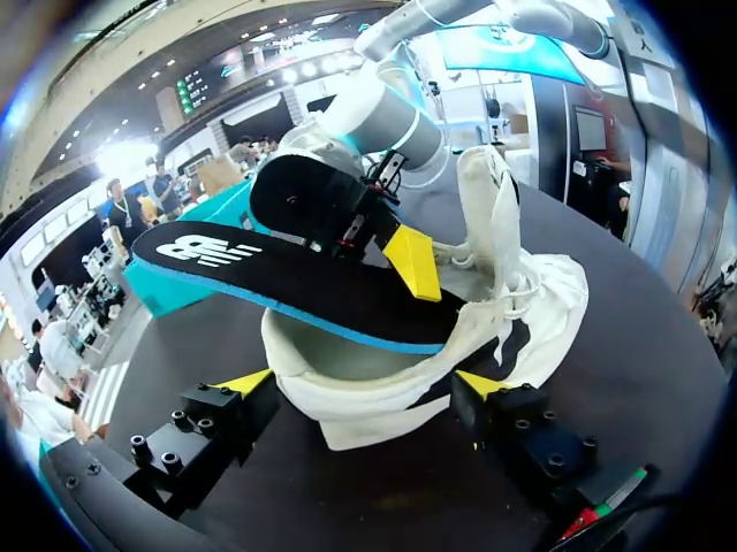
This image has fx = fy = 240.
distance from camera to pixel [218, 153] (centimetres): 461
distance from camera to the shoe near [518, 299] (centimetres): 13
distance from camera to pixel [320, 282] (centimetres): 12
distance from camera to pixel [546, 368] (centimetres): 15
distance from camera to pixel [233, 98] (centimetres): 399
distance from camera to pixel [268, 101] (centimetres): 430
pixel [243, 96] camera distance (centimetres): 404
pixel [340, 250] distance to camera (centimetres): 18
